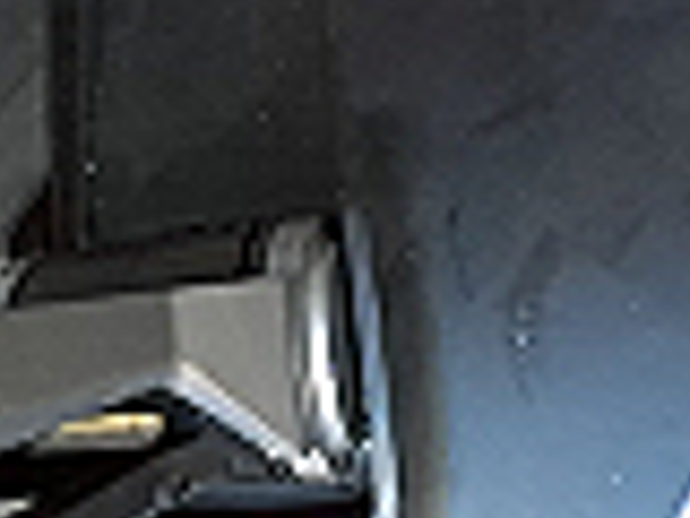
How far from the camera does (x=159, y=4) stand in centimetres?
49.8

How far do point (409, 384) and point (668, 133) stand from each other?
0.573ft

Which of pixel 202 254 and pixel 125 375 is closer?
pixel 125 375

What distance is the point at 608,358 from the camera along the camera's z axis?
383 millimetres

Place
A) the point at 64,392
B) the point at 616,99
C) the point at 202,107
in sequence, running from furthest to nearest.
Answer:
the point at 202,107
the point at 616,99
the point at 64,392

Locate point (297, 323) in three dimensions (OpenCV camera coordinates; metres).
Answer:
(-0.021, 0.027, 0.318)

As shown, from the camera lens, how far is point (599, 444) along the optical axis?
0.379 m

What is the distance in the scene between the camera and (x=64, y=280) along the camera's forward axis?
1.168 ft

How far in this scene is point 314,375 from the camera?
1.053 feet

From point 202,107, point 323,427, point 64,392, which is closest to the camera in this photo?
point 64,392

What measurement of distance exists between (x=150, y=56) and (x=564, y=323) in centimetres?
30.6

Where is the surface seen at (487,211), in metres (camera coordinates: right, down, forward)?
(0.071, -0.024, 0.402)

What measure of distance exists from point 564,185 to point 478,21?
3.89 inches

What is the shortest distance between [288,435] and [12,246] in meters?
0.253

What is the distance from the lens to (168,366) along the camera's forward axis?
0.762 ft

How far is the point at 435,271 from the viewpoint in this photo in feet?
1.323

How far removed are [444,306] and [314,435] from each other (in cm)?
11.1

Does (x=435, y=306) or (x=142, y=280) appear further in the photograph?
(x=435, y=306)

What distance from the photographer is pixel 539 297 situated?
0.392 metres

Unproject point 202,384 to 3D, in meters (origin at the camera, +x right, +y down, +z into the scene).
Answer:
(-0.049, 0.043, 0.252)

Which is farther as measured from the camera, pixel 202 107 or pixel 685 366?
pixel 202 107

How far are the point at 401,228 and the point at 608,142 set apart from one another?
0.109 m

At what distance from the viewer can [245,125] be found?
1.521 ft
